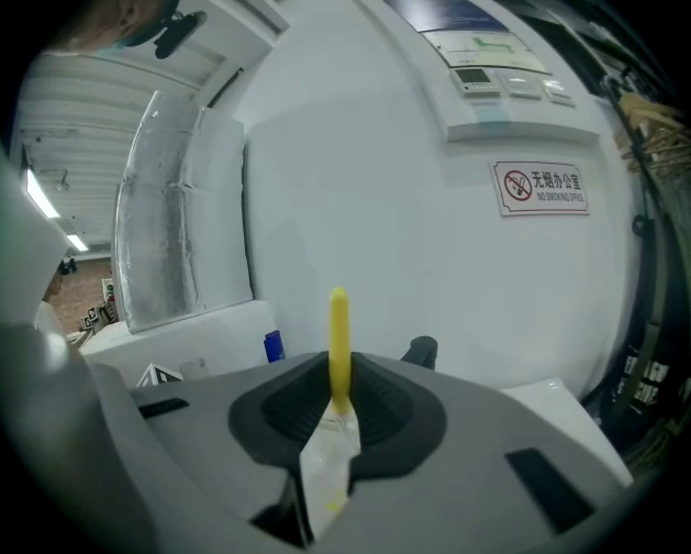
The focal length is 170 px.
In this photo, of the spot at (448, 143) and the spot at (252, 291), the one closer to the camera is the spot at (448, 143).
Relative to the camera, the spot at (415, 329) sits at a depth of 32.8 cm.
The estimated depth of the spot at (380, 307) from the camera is 35.6 cm.
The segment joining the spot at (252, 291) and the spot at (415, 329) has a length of 50.7 cm.
